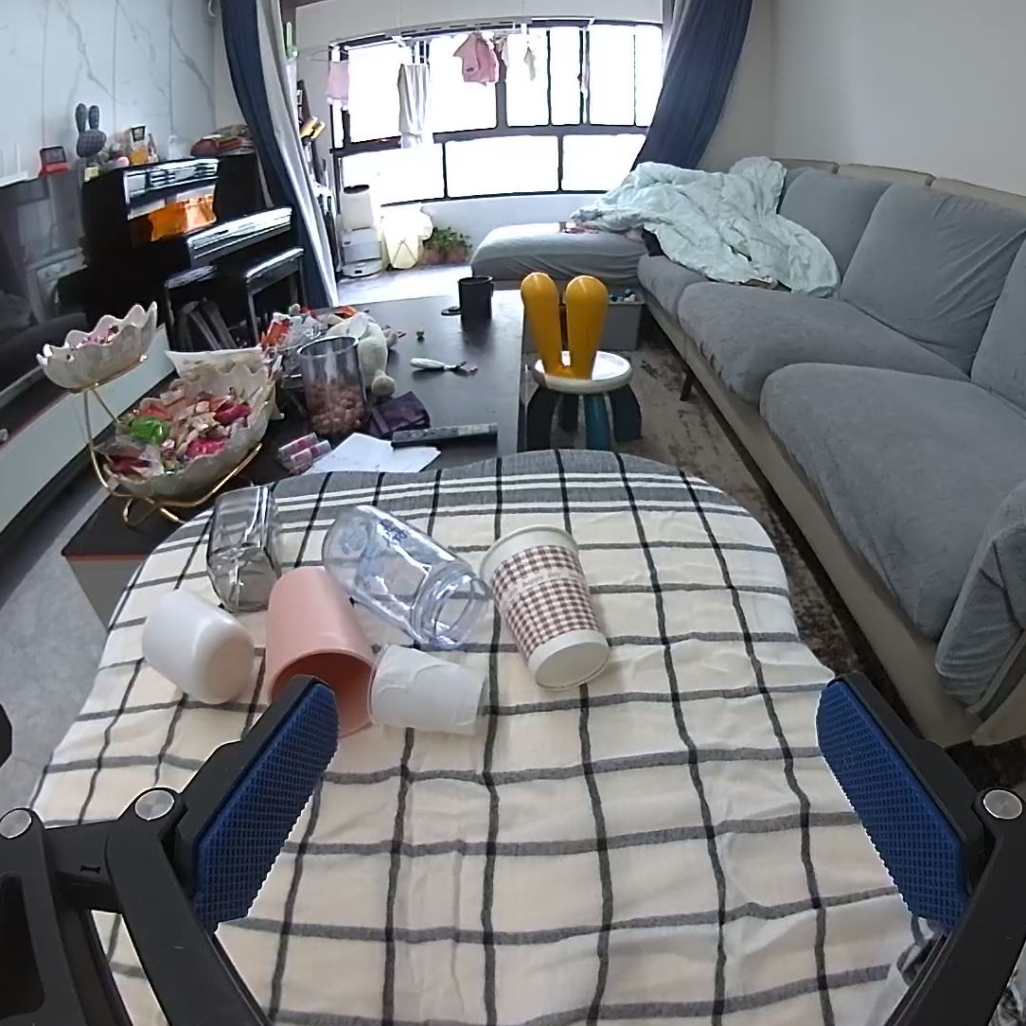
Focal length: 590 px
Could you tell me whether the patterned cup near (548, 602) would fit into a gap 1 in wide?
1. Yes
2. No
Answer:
2
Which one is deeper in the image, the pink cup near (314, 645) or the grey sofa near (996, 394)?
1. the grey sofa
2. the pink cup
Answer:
1
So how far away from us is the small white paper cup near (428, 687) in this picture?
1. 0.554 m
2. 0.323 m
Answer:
2
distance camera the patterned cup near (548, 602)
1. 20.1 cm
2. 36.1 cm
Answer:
2
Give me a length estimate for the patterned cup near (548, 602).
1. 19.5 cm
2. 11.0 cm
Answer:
2
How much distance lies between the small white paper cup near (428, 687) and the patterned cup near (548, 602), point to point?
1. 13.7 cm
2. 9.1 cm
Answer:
2
